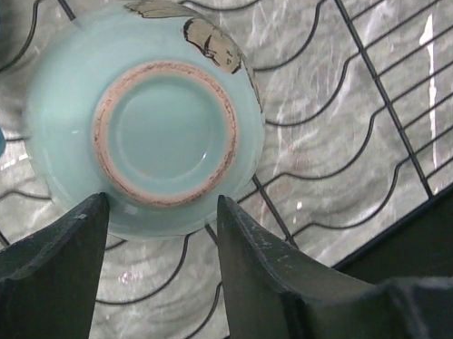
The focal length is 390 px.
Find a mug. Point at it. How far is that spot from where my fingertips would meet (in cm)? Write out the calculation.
Where the fingertips would meet: pixel (161, 203), depth ~ 14.9 cm
Mug: pixel (145, 116), depth ~ 13.1 cm
Ahead = object depth - fingertip depth = 13.1 - 14.9 = -1.8 cm
Right of the fingertips ~ -0.5 cm
Down from the fingertips ~ -3.1 cm
Straight-line distance = sqrt(ahead**2 + right**2 + down**2) = sqrt((-1.8)**2 + (-0.5)**2 + (-3.1)**2) = 3.6 cm
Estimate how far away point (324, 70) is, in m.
0.24
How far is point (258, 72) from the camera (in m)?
0.23
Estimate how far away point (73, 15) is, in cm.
20.3
